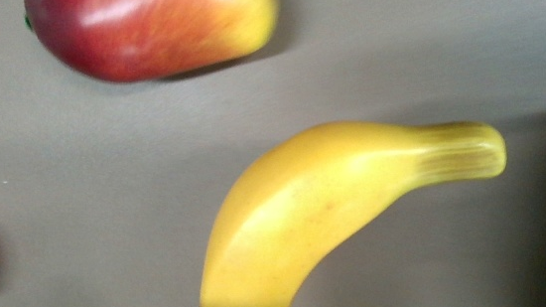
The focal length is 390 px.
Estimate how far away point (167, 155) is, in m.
0.242
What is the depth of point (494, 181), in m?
0.217
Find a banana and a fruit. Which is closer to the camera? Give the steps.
Banana: pixel (330, 179), depth: about 11.6 cm
Fruit: pixel (120, 18), depth: about 16.9 cm
Comparison: 11.6 < 16.9
Answer: banana
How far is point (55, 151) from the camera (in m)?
0.253
